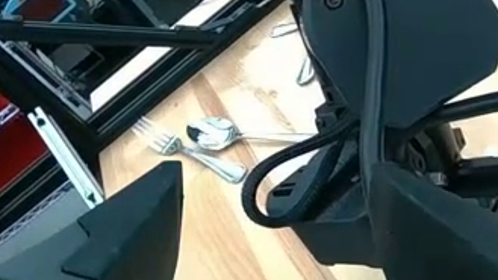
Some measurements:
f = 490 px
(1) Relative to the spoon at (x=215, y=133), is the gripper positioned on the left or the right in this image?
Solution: right
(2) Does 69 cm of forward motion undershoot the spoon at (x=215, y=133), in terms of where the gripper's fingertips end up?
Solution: nope
